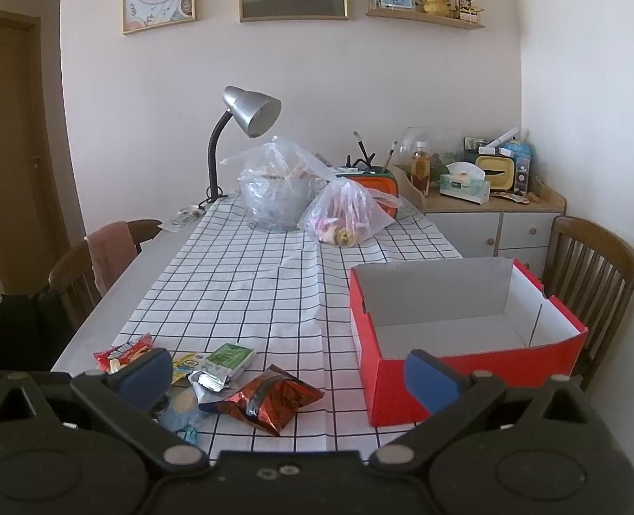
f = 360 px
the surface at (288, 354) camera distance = 505mm
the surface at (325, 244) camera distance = 873mm
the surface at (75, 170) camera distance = 1190mm
